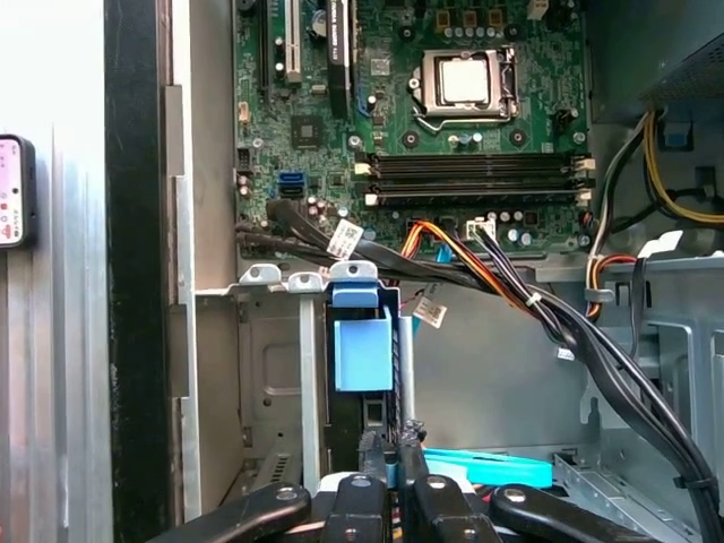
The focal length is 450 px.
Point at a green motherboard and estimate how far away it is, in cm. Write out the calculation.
Position in the image: (358, 147)
Edges: (238, 128), (586, 128)
Span in pixels = 586 − 238 = 348 px
True span ≈ 24.2 cm
Distance from the camera = focal length × true span / span in pixels = 450 × 24.2 / 348 = 31.3 cm
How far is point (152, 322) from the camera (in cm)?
14.5
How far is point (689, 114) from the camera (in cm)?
31.3
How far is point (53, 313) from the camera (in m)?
0.315
